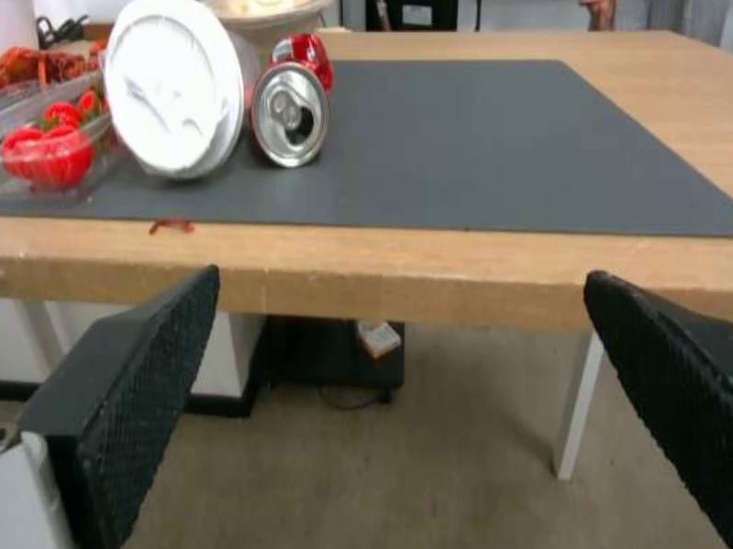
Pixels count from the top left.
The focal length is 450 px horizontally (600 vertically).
point (294, 364) depth (from camera) - 121.2 centimeters
viewer distance to point (5, 486) - 5.7 centimeters
depth at point (225, 166) - 31.7 centimeters
point (398, 520) range from camera - 97.7 centimeters
distance camera to point (503, 239) - 24.0 centimeters
proximity winner point (328, 356) vs point (526, 1) - point (328, 356)
Euclidean point (328, 356)–point (225, 166) - 94.5 centimeters
point (398, 520) ↔ point (294, 364) distance - 41.7 centimeters
